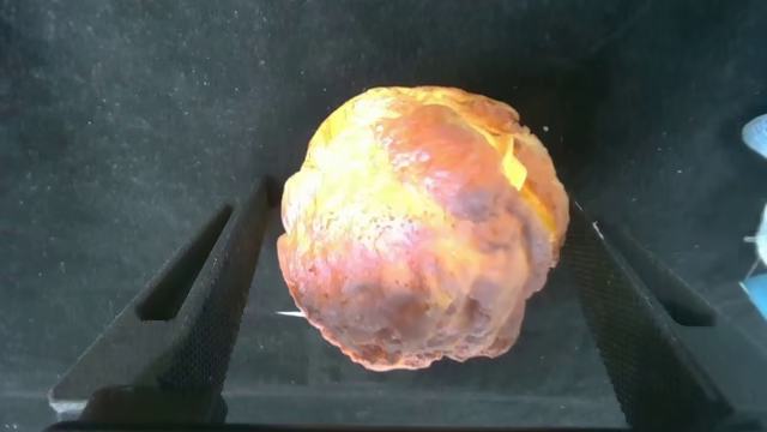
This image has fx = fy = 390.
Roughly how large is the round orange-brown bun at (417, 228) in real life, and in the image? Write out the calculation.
Physical span ≈ 6.9 cm
Opposite edges: (285, 228), (566, 228)
Apparent span = 566 − 285 = 281 px
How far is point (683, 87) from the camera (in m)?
0.106
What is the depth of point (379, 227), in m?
0.076
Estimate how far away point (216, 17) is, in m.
0.093
